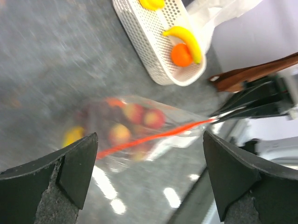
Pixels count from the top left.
the white basket near (145, 47) approach depth from the fingertips (meters) ... 0.372
the white basket near (145, 47) horizontal side vs hand ... left
